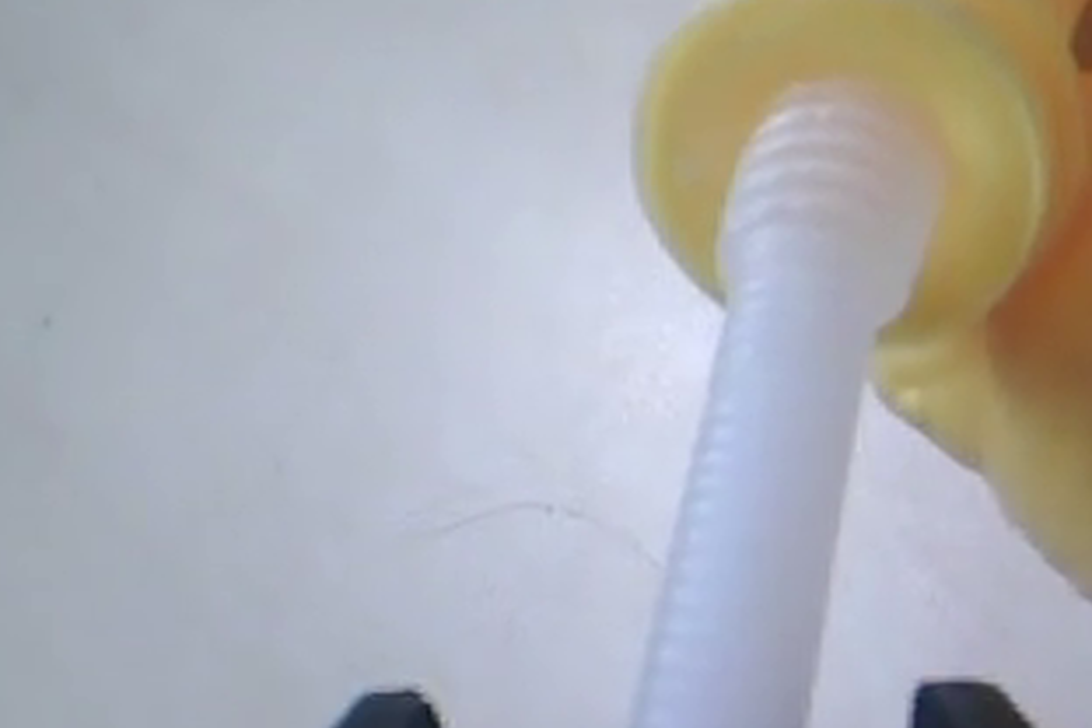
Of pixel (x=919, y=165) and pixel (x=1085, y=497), pixel (x=1085, y=497) is lower.
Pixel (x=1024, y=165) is 11 centimetres above the table.
